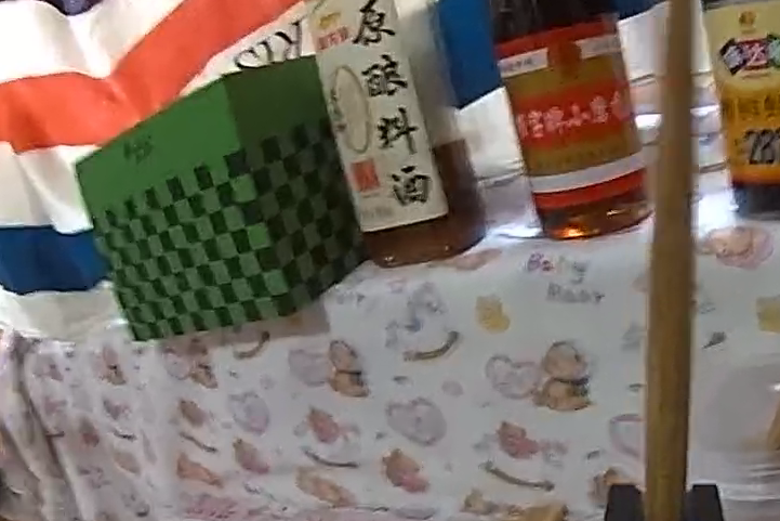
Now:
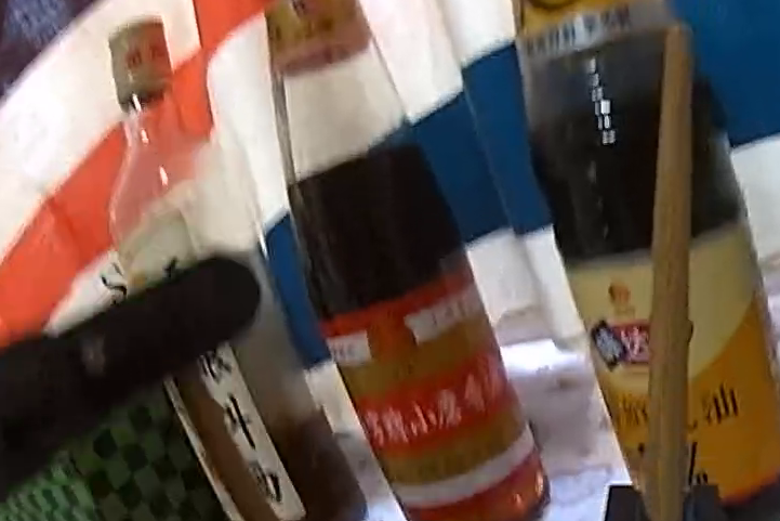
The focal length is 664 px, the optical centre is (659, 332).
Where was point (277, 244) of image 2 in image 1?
[457, 0]
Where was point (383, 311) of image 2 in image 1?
[558, 35]
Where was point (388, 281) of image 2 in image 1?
[567, 14]
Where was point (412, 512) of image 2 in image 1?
[547, 200]
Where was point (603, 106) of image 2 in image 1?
out of view
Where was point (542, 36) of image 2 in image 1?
out of view
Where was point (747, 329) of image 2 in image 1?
out of view
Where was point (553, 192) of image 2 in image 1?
out of view
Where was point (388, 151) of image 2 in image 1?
out of view
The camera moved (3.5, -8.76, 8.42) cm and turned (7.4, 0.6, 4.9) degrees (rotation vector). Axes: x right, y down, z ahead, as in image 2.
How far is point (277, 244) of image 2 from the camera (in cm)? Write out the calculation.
In image 1: (457, 0)
Lens distortion: too large to triangulate
Depth by eye ≈ 24.5 cm
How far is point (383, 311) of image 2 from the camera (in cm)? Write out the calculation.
In image 1: (558, 35)
Lens distortion: too large to triangulate
Depth by eye ≈ 21.1 cm
